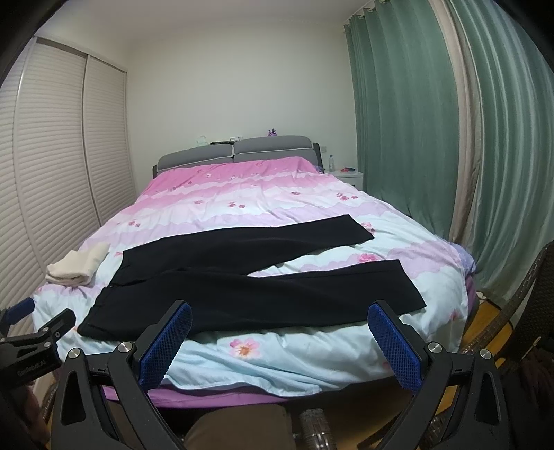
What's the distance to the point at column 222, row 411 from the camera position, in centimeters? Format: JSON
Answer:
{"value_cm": 26.4}
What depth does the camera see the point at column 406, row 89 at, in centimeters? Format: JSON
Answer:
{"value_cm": 128.4}
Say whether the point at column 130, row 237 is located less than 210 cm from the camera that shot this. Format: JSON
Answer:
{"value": true}
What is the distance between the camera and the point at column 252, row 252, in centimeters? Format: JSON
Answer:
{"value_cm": 65.8}
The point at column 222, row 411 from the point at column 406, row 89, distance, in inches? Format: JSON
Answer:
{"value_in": 89.8}
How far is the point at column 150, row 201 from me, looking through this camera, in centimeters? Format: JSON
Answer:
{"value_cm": 134.7}
